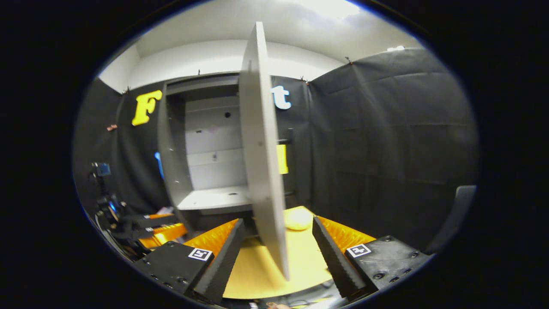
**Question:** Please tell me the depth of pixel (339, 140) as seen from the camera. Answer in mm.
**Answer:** 960

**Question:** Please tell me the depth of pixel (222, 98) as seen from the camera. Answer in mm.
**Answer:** 745

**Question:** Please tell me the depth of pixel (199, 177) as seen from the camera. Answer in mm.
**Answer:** 708

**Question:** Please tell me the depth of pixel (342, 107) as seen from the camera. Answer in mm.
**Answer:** 890

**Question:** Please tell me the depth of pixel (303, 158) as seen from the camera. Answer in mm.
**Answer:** 1226

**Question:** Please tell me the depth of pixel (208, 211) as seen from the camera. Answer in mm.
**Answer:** 740

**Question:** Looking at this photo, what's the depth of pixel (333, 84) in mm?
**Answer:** 908

